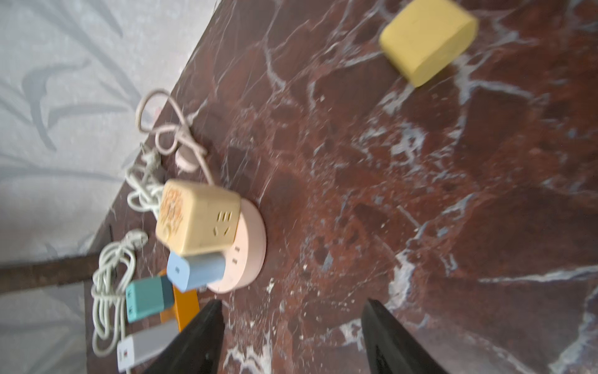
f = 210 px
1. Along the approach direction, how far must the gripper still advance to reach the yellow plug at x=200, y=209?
9.6 centimetres.
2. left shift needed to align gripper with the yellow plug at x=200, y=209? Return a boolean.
True
